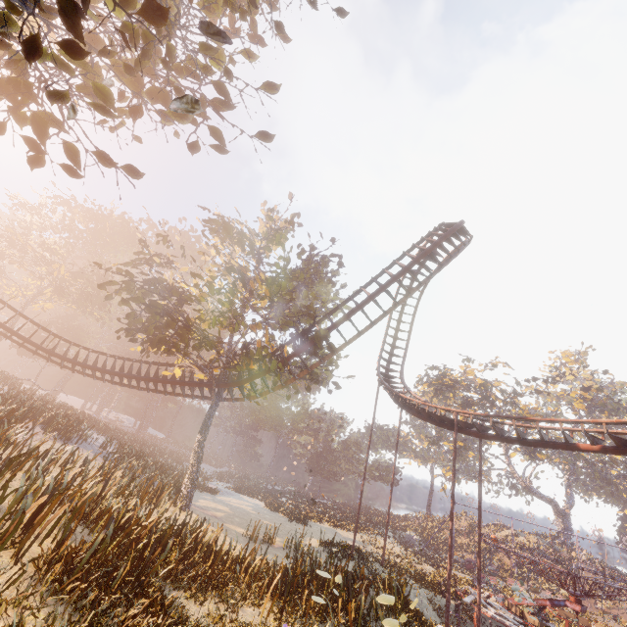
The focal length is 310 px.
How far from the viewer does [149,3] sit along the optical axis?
12.4 ft

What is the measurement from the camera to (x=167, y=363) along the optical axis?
77.8 ft

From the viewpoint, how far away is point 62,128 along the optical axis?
238 inches

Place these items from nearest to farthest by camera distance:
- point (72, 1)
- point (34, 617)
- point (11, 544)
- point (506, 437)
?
point (72, 1), point (34, 617), point (11, 544), point (506, 437)

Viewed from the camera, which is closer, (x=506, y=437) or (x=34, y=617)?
(x=34, y=617)

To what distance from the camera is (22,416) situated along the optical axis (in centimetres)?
1636

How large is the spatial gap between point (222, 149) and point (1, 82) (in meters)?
3.66

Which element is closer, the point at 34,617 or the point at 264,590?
the point at 34,617

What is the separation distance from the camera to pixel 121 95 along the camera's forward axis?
258 inches

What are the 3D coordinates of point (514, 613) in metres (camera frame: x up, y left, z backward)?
(-18.42, -12.35, -19.23)

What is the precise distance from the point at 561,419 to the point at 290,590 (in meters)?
12.8

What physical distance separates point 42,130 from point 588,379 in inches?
2897

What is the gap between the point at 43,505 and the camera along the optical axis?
6.73 m

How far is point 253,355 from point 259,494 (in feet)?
93.6

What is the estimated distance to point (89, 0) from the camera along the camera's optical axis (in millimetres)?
3689

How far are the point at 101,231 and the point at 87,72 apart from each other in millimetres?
44748

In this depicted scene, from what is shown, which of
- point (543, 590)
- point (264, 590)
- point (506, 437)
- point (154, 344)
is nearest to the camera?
point (264, 590)

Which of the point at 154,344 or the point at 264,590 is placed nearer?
the point at 264,590

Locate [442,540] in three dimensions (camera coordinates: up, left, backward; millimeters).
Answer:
(-32645, -18544, -45125)

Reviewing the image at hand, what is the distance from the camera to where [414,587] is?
18.2 meters

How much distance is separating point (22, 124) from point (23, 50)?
2319 millimetres

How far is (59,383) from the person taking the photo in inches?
2092

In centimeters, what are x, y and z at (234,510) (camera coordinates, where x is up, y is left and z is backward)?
(-1521, 608, -2416)
